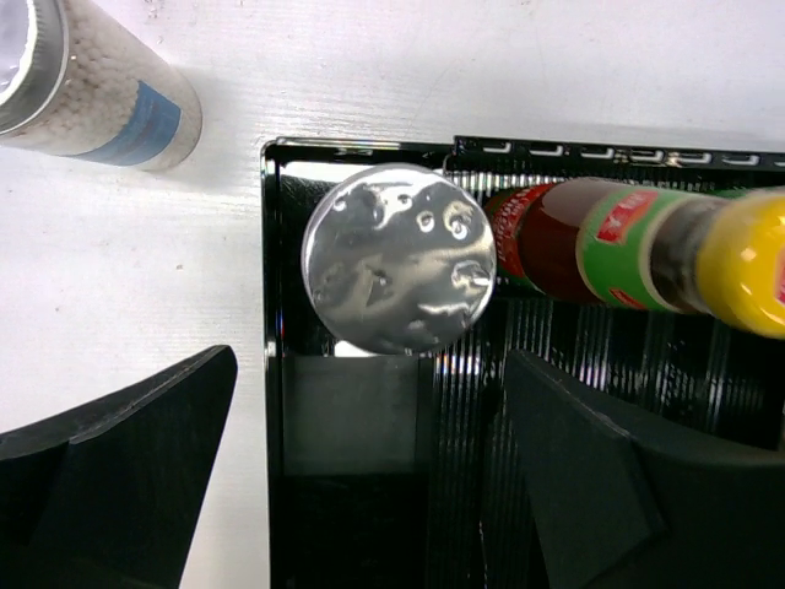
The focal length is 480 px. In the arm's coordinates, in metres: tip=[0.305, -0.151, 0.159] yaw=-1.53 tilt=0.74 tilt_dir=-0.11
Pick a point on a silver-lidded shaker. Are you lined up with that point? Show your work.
Silver-lidded shaker: at (400, 257)
Where the gripper would land if lowered vertically: (370, 356)
Offset right in the image ≈ 0.008 m
Offset up in the image ≈ 0.032 m
Image right, in the arm's axes = (cos(yaw), sin(yaw)) = (cos(-1.53), sin(-1.53)) = (0.041, -0.999)
Image up, in the arm's axes = (-sin(yaw), cos(yaw)) = (0.999, 0.041)
Move = offset right × image right + offset up × image up = 0.008 × (0.041, -0.999) + 0.032 × (0.999, 0.041) = (0.032, -0.007) m
New position = tip + move = (0.305, -0.151) + (0.032, -0.007) = (0.337, -0.158) m
Distance to move = √(0.032² + (-0.007)²) = 0.033 m
Lined up (within 0.02 m)? 0.033 ≥ 0.02, so no
